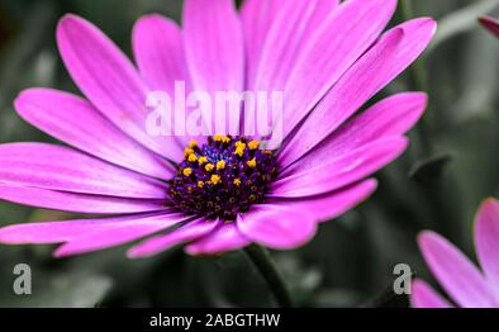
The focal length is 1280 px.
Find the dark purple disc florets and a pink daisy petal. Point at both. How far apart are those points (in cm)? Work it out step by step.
Dark purple disc florets: pixel (222, 178), depth ≈ 17.3 cm
Pink daisy petal: pixel (65, 198), depth ≈ 15.3 cm
Difference across the image ≈ 1.9 cm
Depth difference = 17.3 − 15.3 = 2.0 cm
Straight-line distance = √(difference across the image² + depth difference²) = √(1.9² + 2.0²) = 2.8 cm
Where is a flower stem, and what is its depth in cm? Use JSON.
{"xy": [270, 274], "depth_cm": 15.5}
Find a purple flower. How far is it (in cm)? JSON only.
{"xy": [213, 166], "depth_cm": 17.3}
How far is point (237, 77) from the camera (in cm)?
17.2
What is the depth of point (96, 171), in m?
0.16
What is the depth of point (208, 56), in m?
0.17
